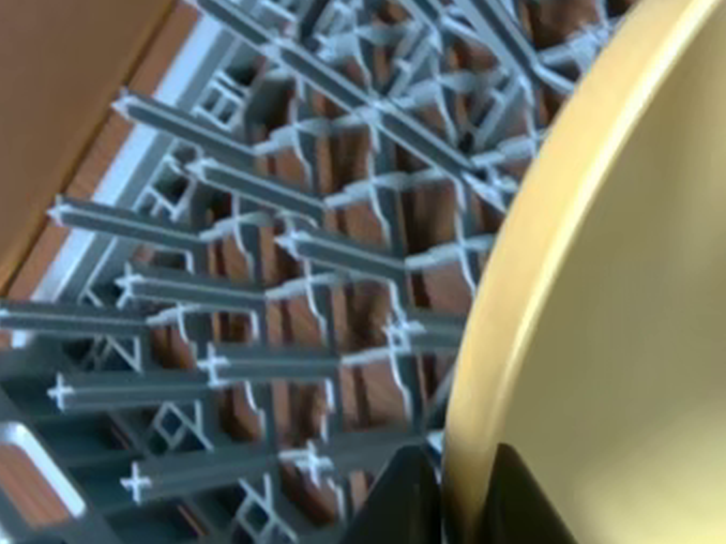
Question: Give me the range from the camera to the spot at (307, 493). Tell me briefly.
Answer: The spot at (307, 493) is at a depth of 322 mm.

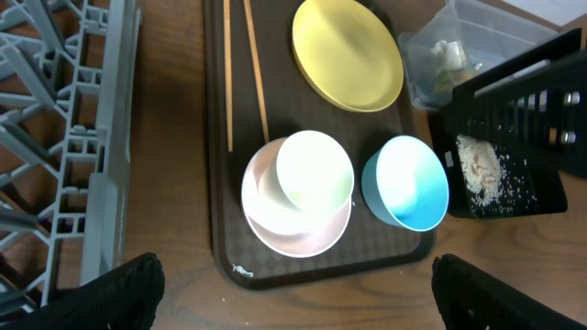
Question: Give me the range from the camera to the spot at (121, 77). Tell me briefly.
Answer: The spot at (121, 77) is at a depth of 217 mm.

